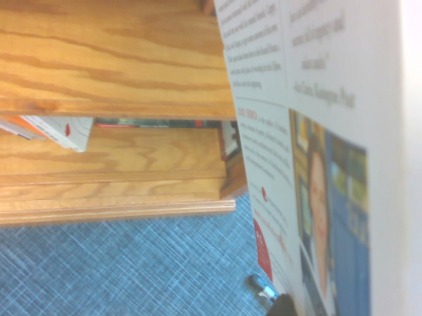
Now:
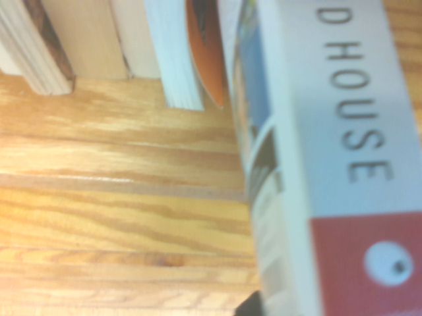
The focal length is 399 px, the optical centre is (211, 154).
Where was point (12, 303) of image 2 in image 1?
out of view
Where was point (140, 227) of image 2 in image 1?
[8, 75]
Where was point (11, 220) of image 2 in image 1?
out of view
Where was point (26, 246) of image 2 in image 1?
out of view
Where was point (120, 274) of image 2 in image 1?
[12, 170]
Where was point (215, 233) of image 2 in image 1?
[88, 81]
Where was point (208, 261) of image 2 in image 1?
[82, 106]
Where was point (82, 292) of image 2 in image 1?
out of view
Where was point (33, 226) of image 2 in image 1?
out of view
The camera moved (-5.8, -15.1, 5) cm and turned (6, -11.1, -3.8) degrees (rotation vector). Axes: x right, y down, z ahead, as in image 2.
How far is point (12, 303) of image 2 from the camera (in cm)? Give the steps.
Same point in image 1: out of view, so can't triangulate
Depth by eye ~ 79.3 cm
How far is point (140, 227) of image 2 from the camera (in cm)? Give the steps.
Same point in image 1: (8, 75)
Lens distortion: small
With the camera's turn undone = (8, 75) rotated by (-6, 11.1, 3.8) degrees = (104, 112)
Shift in y = 112 - 227 = -115 px
Pixels from centre = 112 - 154 = -42 px
Depth = (focal length * move down - pixels from centre * move ahead) / shift = (399 * (-15.1) - (-42) * 5) / (-115) = (-6024.9 - (-210)) / (-115) = -5814.9 / (-115) = 50.6 cm
